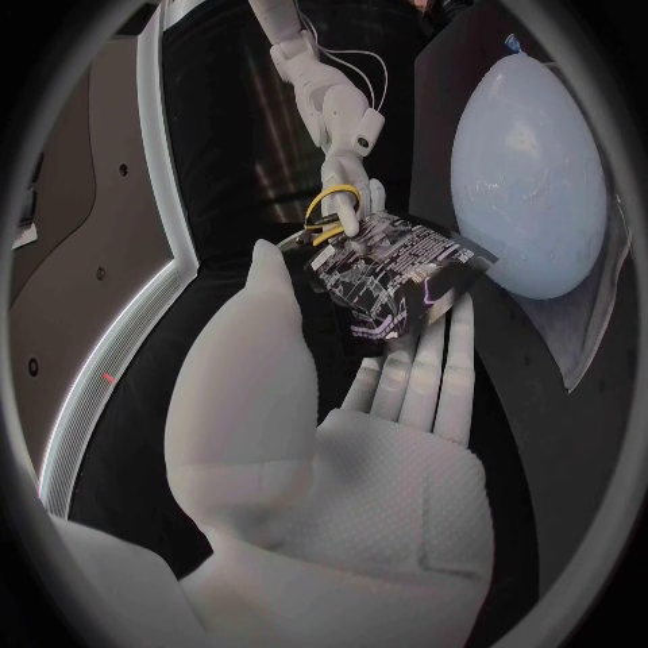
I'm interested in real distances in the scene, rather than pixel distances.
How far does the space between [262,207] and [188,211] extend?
24.06 inches

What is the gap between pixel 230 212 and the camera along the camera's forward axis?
1100 millimetres

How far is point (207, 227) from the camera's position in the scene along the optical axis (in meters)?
1.146

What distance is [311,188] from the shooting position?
1.025 meters

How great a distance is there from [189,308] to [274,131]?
3.437 feet

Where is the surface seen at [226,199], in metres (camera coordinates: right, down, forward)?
(-0.684, -0.685, 1.042)

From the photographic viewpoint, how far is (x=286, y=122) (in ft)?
2.631

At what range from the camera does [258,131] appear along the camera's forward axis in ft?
2.721

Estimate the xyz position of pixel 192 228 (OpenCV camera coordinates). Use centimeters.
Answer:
(-104.1, -59.3, 113.8)

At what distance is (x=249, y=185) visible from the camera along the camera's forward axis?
39.72 inches

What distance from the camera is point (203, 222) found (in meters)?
1.118

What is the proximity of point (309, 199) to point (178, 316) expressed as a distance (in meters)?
1.056

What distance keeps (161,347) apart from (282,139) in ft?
3.998

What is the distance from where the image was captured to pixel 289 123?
31.52 inches

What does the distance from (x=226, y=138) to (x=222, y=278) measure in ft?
2.579

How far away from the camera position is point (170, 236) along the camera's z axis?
3.291 feet

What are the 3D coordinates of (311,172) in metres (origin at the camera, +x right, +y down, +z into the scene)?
(-0.090, -0.736, 0.969)

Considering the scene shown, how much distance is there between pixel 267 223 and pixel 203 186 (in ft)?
1.728
